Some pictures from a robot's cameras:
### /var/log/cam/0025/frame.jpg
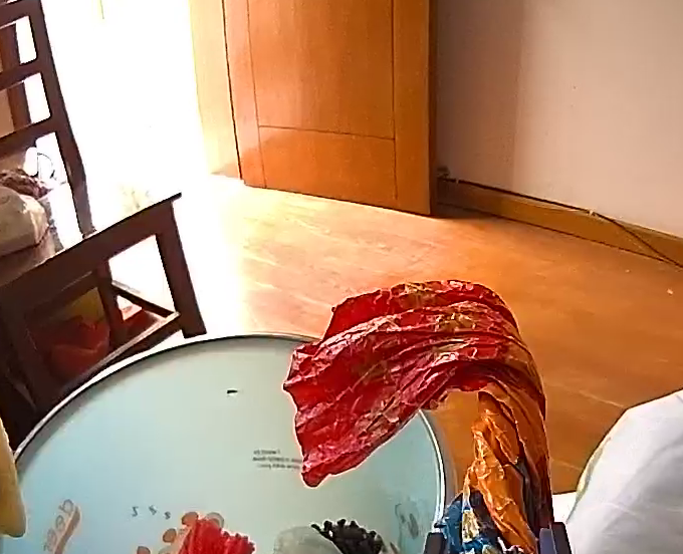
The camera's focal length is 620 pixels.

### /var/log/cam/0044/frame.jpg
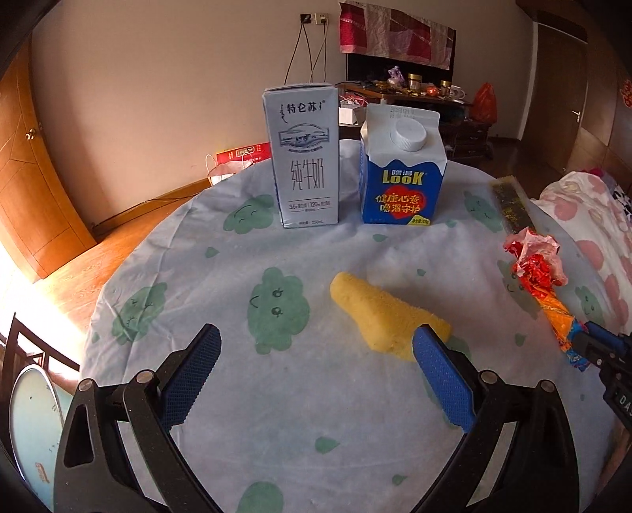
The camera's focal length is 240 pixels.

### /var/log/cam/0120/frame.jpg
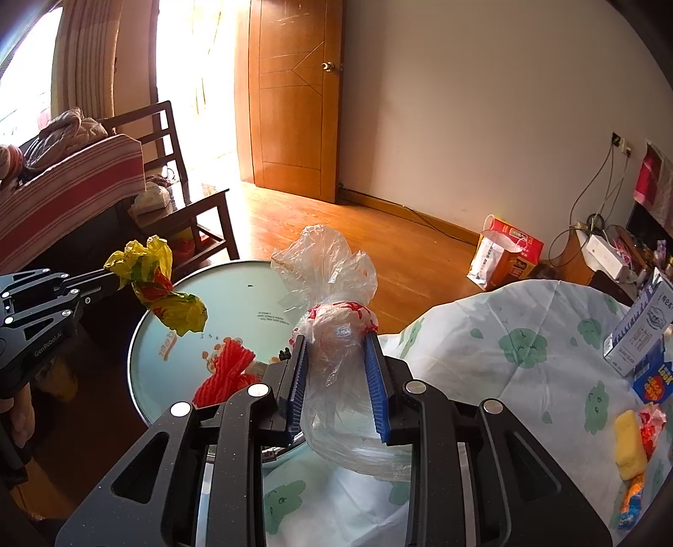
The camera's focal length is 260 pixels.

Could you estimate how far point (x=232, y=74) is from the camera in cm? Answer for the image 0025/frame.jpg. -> 212.1 cm.
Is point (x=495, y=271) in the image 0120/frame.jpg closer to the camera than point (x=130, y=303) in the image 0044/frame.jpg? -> No.
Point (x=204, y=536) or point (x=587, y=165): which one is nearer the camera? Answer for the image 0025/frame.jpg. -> Point (x=204, y=536).
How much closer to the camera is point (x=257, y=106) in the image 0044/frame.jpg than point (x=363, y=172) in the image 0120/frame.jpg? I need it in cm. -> 44.1 cm.
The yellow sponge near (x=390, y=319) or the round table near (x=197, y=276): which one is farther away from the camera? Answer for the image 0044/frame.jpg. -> The round table.
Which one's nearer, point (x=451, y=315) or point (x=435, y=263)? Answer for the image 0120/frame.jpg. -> Point (x=451, y=315).
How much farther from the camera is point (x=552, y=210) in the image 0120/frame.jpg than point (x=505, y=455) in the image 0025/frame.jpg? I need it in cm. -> 95.0 cm.
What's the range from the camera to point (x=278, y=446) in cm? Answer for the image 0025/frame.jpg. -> 36.6 cm.
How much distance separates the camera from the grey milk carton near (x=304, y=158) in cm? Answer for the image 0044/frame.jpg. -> 18.4 cm.
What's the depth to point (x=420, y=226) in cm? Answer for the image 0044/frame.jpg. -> 22.7 cm.
